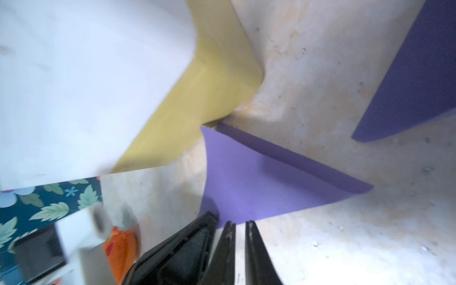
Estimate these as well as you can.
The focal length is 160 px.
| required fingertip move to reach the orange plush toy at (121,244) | left 8.4 inches, down 8.2 inches, forward 4.7 inches |
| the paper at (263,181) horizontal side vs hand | right |
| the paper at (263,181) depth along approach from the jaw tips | 1.9 inches |
